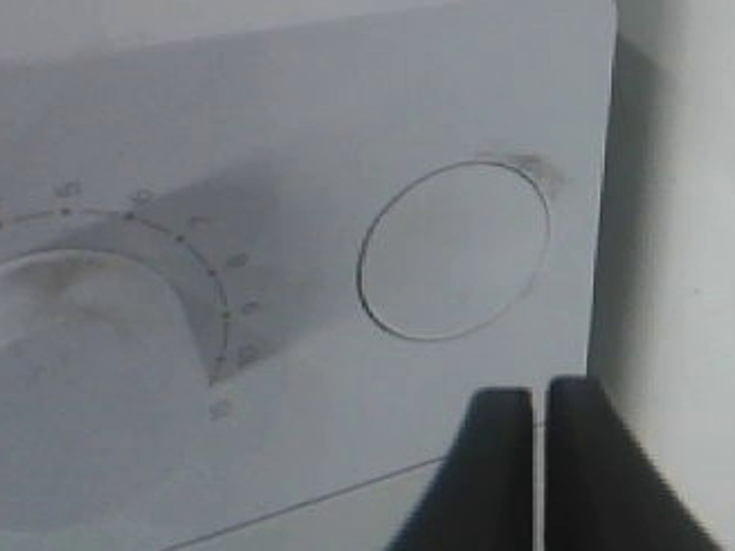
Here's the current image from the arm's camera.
(1) Hey, how wide's the round door button?
Solution: about 3.6 cm
(2) camera to the round door button distance pls
Solution: about 18.9 cm
